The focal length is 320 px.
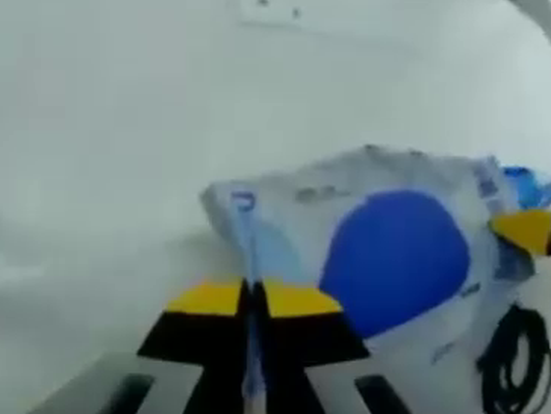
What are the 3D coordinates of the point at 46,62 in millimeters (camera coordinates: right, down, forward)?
(-154, -90, 159)

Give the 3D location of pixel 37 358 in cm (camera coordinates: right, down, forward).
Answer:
(-10.9, 8.1, 11.1)

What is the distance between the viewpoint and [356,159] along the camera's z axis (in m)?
0.18

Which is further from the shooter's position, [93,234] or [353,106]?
[353,106]

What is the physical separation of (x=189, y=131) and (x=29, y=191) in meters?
0.10

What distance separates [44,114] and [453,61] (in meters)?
0.45

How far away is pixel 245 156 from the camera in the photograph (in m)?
0.19

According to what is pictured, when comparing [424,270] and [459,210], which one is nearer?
[424,270]

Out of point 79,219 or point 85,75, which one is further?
point 85,75

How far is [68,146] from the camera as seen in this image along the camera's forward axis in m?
0.15

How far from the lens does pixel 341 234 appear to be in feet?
0.49

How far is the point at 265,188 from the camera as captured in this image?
0.486ft

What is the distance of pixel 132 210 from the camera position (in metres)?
0.15

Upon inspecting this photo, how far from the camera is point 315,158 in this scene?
20.8 cm

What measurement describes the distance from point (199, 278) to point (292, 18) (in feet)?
0.78

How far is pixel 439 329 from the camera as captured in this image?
0.504ft

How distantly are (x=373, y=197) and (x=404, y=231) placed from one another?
0.082 ft
